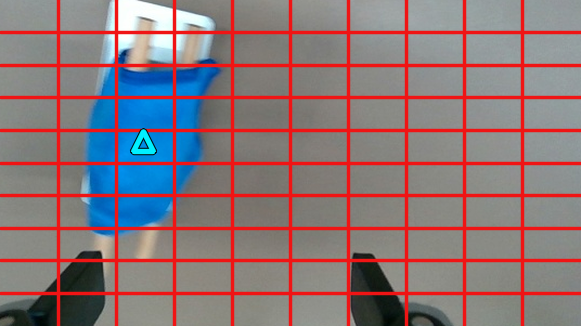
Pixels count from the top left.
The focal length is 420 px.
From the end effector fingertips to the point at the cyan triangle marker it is 21.2cm.
